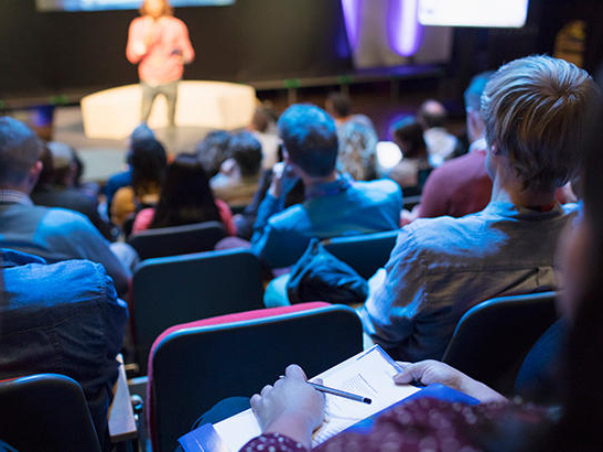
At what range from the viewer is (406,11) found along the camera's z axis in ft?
25.4

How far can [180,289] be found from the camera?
1.78m

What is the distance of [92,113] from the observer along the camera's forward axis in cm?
673

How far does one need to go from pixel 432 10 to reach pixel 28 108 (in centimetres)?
637

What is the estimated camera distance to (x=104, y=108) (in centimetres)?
668

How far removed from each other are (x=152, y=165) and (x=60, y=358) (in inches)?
79.0

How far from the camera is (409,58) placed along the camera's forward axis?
8364mm

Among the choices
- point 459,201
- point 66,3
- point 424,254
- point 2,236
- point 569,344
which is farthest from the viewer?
point 66,3

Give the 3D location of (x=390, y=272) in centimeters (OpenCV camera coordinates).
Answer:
(23, 12, 123)

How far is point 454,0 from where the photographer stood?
3.65 metres

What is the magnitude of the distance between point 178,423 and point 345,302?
23.4 inches

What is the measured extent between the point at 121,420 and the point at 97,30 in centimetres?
820

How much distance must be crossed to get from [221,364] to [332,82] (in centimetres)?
816

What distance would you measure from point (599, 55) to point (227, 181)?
13.5 feet

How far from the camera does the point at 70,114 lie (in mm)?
7317

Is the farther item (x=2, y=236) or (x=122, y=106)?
(x=122, y=106)

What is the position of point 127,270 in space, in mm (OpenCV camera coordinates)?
(-699, 179, 1965)

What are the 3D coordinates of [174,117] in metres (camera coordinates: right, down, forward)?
(-1.68, -1.44, 6.48)

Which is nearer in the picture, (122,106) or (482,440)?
(482,440)

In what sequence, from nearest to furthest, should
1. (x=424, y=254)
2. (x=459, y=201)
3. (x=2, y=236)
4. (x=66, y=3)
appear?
1. (x=424, y=254)
2. (x=2, y=236)
3. (x=459, y=201)
4. (x=66, y=3)

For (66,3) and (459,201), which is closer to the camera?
(459,201)

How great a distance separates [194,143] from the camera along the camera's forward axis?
19.8ft

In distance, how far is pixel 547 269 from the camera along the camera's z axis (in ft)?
3.80
